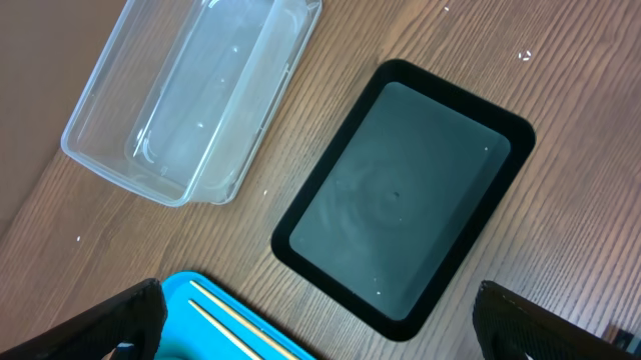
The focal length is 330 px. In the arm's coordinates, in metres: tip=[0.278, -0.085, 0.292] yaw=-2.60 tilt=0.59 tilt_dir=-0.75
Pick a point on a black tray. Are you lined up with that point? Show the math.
Black tray: at (415, 173)
Where the gripper would land: (364, 242)
Error right in the picture ≈ 0.061 m
Error up in the picture ≈ 0.081 m
Picture right, in the arm's axes = (cos(yaw), sin(yaw)) = (cos(-2.60), sin(-2.60)) = (-0.857, -0.516)
Picture up, in the arm's axes = (-sin(yaw), cos(yaw)) = (0.516, -0.857)
Move = error right × picture right + error up × picture up = 0.061 × (-0.857, -0.516) + 0.081 × (0.516, -0.857) = (-0.010, -0.101) m
New position = tip + move = (0.278, -0.085) + (-0.010, -0.101) = (0.268, -0.186) m
Distance to move = √((-0.010)² + (-0.101)²) = 0.101 m
Lined up (within 0.02 m)? 0.101 ≥ 0.02, so no
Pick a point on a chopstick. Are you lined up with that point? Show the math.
Chopstick: at (205, 293)
Where the gripper would land: (364, 242)
Error right in the picture ≈ -0.202 m
Error up in the picture ≈ -0.068 m
Picture right, in the arm's axes = (cos(yaw), sin(yaw)) = (cos(-2.60), sin(-2.60)) = (-0.857, -0.516)
Picture up, in the arm's axes = (-sin(yaw), cos(yaw)) = (0.516, -0.857)
Move = error right × picture right + error up × picture up = -0.202 × (-0.857, -0.516) + (-0.068) × (0.516, -0.857) = (0.138, 0.163) m
New position = tip + move = (0.278, -0.085) + (0.138, 0.163) = (0.416, 0.078) m
Distance to move = √(0.138² + 0.163²) = 0.214 m
Lined up (within 0.02 m)? 0.214 ≥ 0.02, so no
